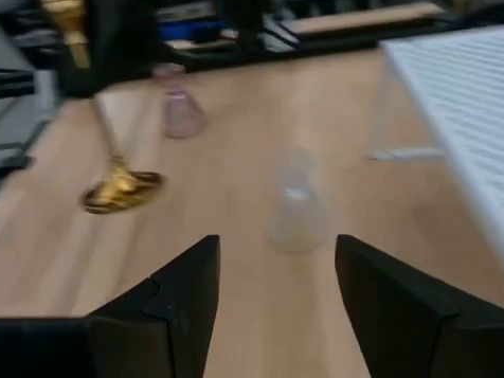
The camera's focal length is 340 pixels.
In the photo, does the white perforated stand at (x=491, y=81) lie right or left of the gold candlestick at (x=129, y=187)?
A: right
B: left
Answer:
A
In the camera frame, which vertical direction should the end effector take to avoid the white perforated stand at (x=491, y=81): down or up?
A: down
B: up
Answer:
A
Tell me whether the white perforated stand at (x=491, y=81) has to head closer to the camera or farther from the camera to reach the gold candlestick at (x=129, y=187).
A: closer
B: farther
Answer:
B
